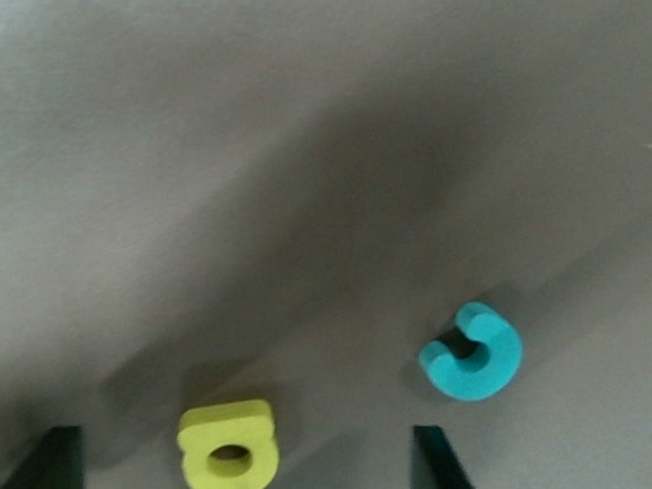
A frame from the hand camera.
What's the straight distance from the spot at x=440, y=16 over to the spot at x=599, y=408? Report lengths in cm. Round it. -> Approx. 12 cm.
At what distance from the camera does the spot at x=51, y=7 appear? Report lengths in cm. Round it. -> Approx. 12 cm.
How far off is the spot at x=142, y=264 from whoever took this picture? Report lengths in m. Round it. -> Approx. 0.14 m.
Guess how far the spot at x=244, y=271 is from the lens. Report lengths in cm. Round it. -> Approx. 15 cm.
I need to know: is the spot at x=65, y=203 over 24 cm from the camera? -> Nope.
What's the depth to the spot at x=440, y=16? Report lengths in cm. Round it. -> Approx. 14 cm.
